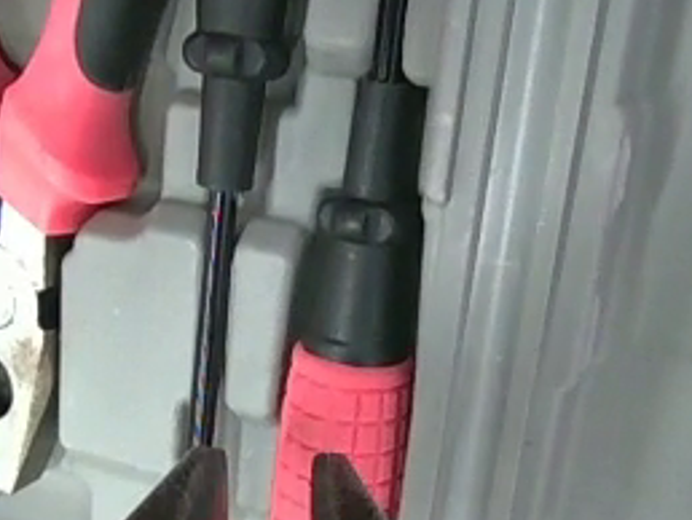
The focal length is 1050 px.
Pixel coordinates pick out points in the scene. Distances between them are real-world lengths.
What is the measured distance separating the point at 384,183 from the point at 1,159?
0.215 feet

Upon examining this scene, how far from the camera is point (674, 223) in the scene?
6.23 inches

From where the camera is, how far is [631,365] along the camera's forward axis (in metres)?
0.164

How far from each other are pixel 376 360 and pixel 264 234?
27mm

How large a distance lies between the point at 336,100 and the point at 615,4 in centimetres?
4.3

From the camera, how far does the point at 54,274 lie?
0.595ft

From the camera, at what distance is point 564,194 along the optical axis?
0.145 m

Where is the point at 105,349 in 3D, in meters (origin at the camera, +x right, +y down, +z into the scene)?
(-0.042, 0.016, 0.180)

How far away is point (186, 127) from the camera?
17.2cm

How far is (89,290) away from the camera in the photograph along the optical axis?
0.178 metres

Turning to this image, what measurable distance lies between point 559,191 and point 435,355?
0.098 ft

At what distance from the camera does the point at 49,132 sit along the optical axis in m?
0.168

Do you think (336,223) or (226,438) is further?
(226,438)

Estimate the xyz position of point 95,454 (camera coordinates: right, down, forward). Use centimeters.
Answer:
(-4.6, 3.6, 18.8)

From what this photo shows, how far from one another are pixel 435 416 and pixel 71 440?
0.072 m

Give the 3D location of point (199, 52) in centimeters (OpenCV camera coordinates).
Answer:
(-2.2, -3.1, 16.0)

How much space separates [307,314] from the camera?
0.166m

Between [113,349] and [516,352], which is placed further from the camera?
[113,349]

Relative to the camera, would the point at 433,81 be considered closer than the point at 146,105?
Yes

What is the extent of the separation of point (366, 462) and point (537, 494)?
0.027 m

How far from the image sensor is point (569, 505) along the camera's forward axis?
0.173 m
